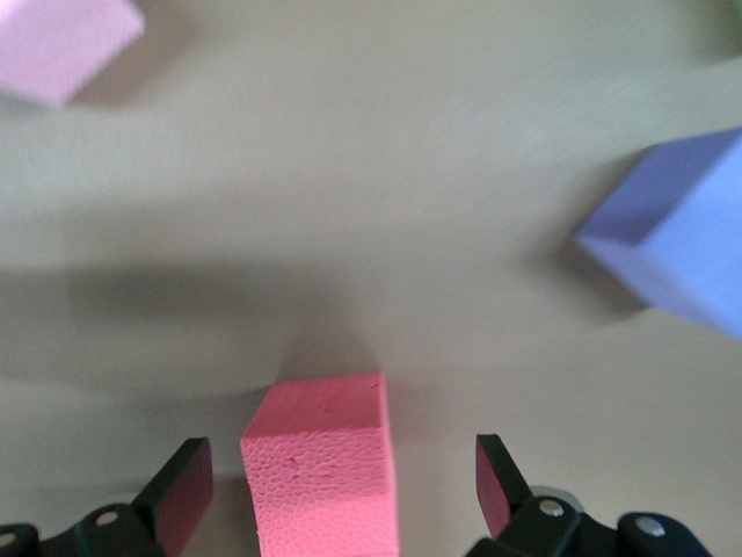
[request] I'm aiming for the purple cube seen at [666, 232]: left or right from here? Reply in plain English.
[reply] The side of the gripper that the purple cube seen at [666, 232] is on is the right.
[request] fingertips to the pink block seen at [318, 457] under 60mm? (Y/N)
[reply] Y
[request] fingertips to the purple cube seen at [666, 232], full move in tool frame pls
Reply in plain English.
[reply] The fingertips will meet the purple cube seen at [666, 232] after a gripper-frame move of 124mm right, 77mm up and 15mm forward.
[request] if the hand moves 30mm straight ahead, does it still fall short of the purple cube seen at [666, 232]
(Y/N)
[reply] N
